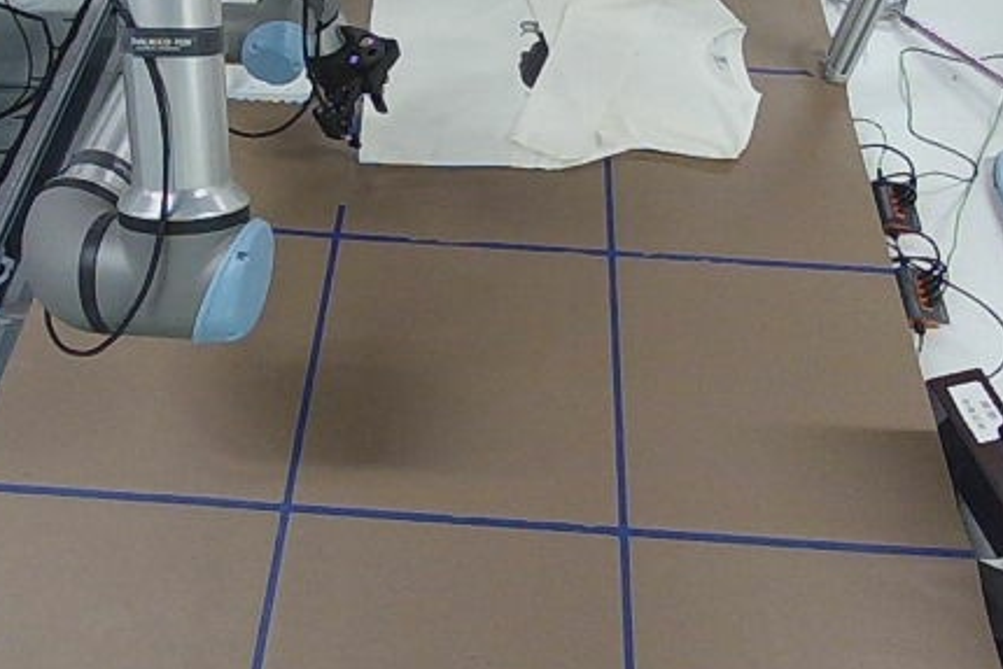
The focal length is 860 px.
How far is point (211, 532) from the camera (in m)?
1.006
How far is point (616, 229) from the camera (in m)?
1.261
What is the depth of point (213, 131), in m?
0.739
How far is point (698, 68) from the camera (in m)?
1.455
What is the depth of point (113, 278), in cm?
75.6
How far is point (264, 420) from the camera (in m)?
1.086
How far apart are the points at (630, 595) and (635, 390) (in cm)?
26.0
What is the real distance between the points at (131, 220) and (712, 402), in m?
0.741
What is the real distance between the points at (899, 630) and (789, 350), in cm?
35.5
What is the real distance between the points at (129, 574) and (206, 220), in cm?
48.3
